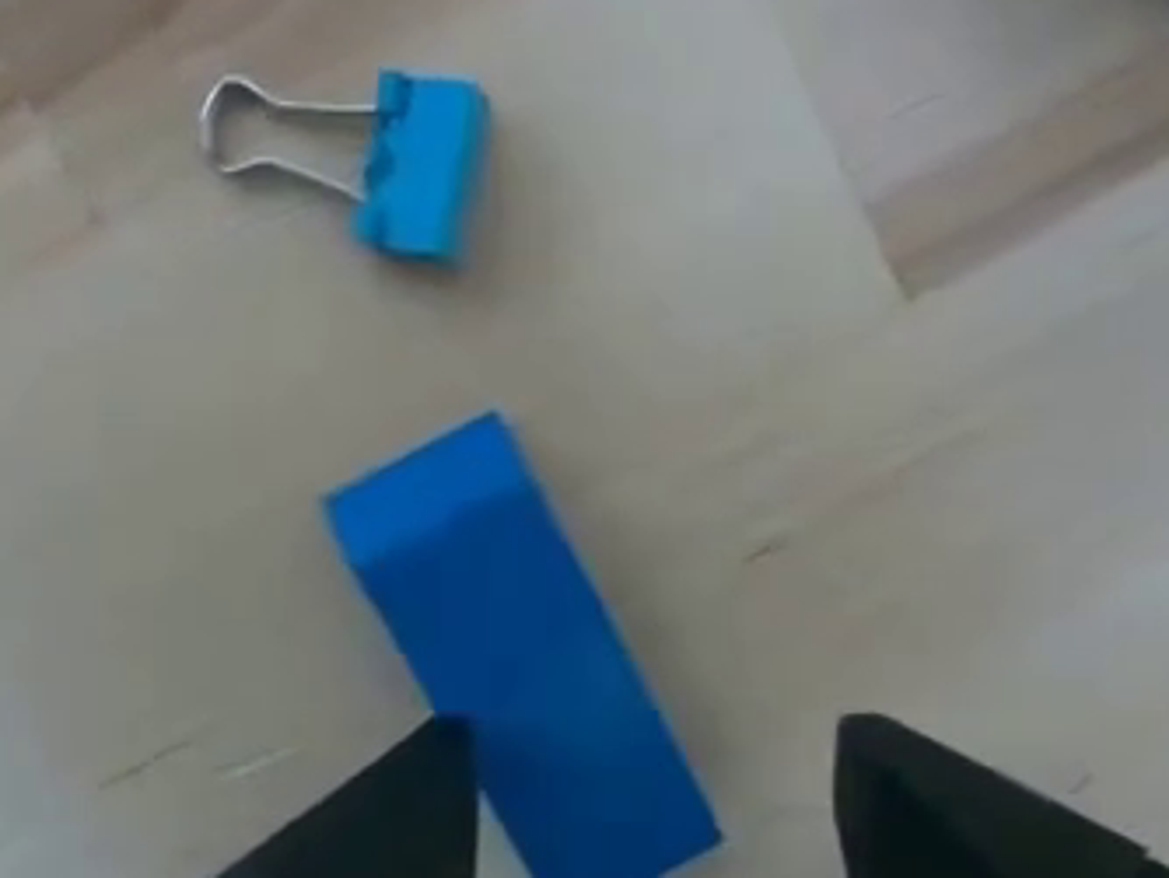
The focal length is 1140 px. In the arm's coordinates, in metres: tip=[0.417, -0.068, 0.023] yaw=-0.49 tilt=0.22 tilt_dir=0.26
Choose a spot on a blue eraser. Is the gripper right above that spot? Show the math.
Blue eraser: at (519, 659)
Going straight down, the gripper lands at: (660, 764)
Error right in the image: about -0.014 m
Error up in the image: about 0.012 m
Image right, in the arm's axes = (cos(yaw), sin(yaw)) = (cos(-0.49), sin(-0.49)) = (0.882, -0.471)
Image up, in the arm's axes = (-sin(yaw), cos(yaw)) = (0.471, 0.882)
Move = error right * image right + error up * image up = -0.014 * (0.882, -0.471) + 0.012 * (0.471, 0.882) = (-0.007, 0.017) m
Target = tip + move = (0.417, -0.068) + (-0.007, 0.017) = (0.410, -0.051) m
Length of the move = sqrt((-0.007)^2 + 0.017^2) = 0.018 m
Lined up (within 0.02 m)? 0.018 < 0.02, so yes
